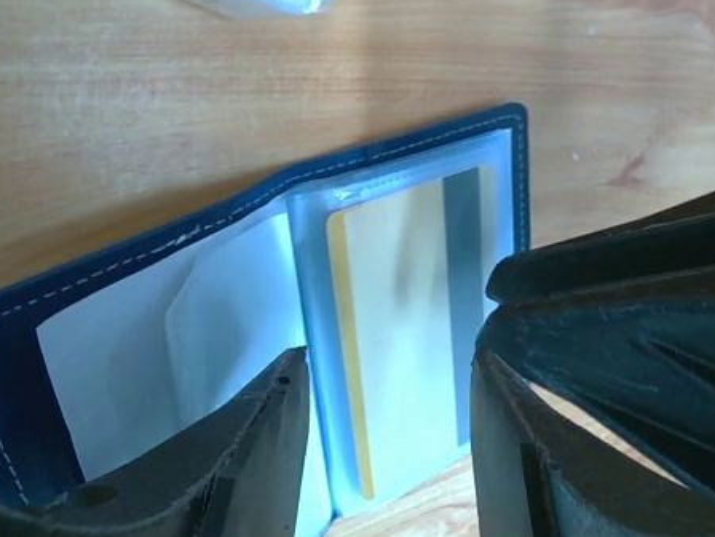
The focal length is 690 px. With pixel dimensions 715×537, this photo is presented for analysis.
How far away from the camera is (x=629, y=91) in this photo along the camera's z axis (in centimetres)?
24.0

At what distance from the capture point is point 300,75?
0.158 metres

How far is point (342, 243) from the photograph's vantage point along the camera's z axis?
0.162 metres

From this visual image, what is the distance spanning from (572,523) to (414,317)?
116 millimetres

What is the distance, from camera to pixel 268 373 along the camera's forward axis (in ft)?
0.421

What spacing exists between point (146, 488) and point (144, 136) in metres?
0.083

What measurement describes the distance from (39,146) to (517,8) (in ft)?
0.435

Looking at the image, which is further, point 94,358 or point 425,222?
point 425,222

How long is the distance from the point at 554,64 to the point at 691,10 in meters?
0.082

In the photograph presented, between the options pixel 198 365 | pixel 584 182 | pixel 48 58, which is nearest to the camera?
pixel 48 58

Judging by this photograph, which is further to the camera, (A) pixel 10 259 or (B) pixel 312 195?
(B) pixel 312 195

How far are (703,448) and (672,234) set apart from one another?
0.051 meters

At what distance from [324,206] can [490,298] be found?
0.179 ft

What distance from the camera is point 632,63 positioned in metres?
0.236

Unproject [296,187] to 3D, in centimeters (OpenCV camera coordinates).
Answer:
(-1.4, -1.8, 15.8)

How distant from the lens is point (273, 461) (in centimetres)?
10.1

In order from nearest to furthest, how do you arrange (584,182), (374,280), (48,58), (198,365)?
(48,58) → (198,365) → (374,280) → (584,182)

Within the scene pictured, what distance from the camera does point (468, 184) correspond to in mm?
183

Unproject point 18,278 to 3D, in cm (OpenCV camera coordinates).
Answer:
(-6.3, 0.2, 13.2)

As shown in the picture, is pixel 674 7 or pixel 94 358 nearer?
pixel 94 358

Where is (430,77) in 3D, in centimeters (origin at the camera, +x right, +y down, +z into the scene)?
(1.9, -5.0, 18.1)

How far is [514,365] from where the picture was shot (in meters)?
0.163

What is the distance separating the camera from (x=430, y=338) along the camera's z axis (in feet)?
0.616
